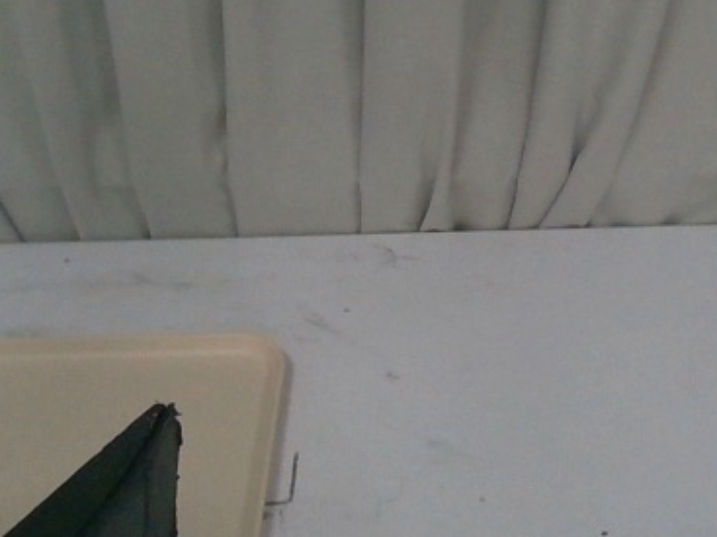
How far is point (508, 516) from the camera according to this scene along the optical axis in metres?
0.407

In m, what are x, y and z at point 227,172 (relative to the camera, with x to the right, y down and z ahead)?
(-0.100, -0.074, 0.606)

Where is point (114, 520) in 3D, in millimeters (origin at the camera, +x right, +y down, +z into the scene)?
(-25, 26, 82)

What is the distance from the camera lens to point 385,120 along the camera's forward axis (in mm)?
568

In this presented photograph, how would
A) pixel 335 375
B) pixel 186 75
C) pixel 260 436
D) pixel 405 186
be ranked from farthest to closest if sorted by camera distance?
pixel 405 186, pixel 186 75, pixel 335 375, pixel 260 436

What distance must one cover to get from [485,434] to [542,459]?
0.036 meters

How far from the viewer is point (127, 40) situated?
524mm

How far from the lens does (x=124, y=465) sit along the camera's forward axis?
0.086 meters

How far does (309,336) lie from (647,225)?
0.307m

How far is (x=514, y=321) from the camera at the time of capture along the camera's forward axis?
1.788 feet

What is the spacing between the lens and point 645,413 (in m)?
0.464

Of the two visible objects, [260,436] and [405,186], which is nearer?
[260,436]

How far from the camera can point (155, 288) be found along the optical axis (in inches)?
23.51

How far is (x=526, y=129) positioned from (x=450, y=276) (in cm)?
12.5

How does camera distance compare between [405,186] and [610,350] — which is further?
[405,186]

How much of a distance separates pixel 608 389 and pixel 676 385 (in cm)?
4.4

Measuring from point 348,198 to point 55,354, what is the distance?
243mm

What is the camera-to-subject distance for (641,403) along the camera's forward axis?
0.471 metres

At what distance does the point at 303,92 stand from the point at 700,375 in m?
0.331

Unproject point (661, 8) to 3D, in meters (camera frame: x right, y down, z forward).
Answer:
(0.204, -0.175, 0.504)

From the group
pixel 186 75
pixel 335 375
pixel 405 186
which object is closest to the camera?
pixel 335 375

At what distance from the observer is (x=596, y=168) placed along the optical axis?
23.33 inches

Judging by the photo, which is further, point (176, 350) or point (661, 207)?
point (661, 207)
